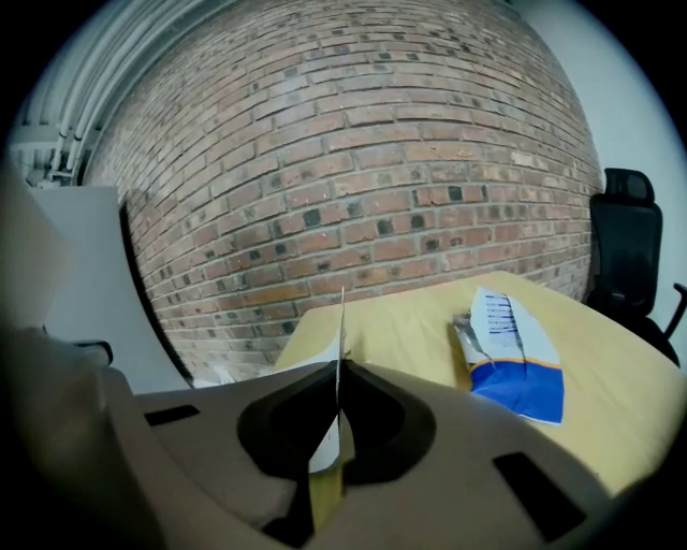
From the viewpoint of this photo, the point at [301, 232] is 15.9 in away.
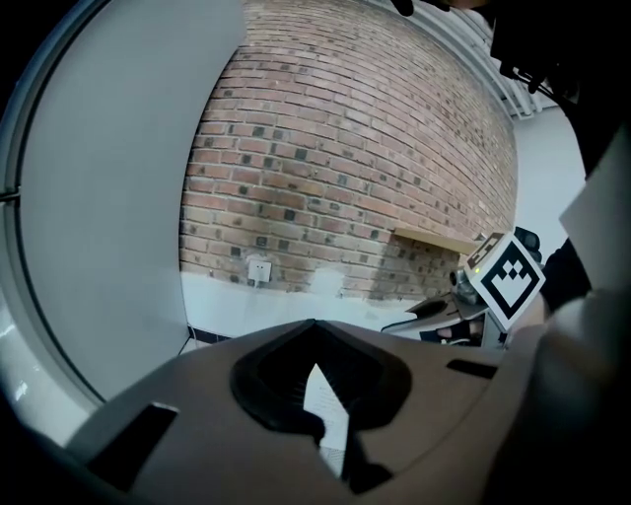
From the viewpoint of this photo, the point at [328, 370] is 3.3 in away.
